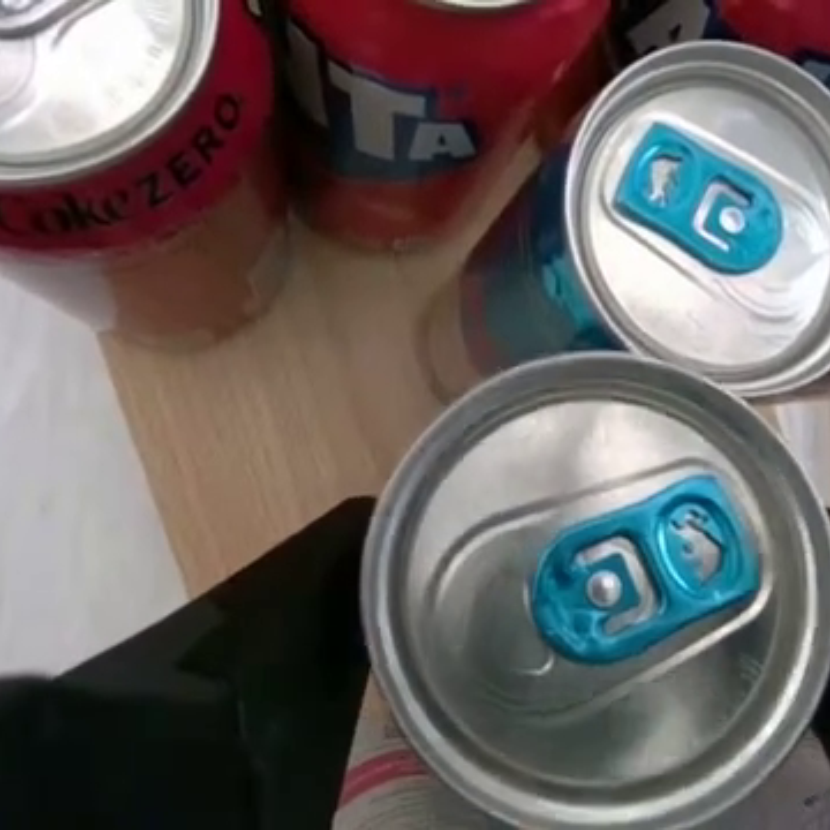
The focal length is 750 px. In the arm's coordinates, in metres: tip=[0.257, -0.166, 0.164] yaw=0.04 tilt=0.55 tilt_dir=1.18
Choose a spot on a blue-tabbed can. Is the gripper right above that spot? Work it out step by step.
Blue-tabbed can: pixel (598, 586)
Spot straight below the gripper: (572, 545)
Offset right in the picture ≈ -0.007 m (as if seen from straight overhead; perspective puts the point's pixel right of the landing spot)
Offset up in the picture ≈ -0.004 m
Picture right, in the arm's axes = (cos(yaw), sin(yaw)) = (cos(0.04), sin(0.04)) = (0.999, 0.040)
Picture up, in the arm's axes = (-sin(yaw), cos(yaw)) = (-0.040, 0.999)
Move = offset right · picture right + offset up · picture up = -0.007 · (0.999, 0.040) + (-0.004) · (-0.040, 0.999) = (-0.007, -0.004) m
New position = tip + move = (0.257, -0.166) + (-0.007, -0.004) = (0.250, -0.170) m
Distance to move = √((-0.007)² + (-0.004)²) = 0.008 m
Lined up (within 0.02 m)? 0.008 < 0.02, so yes
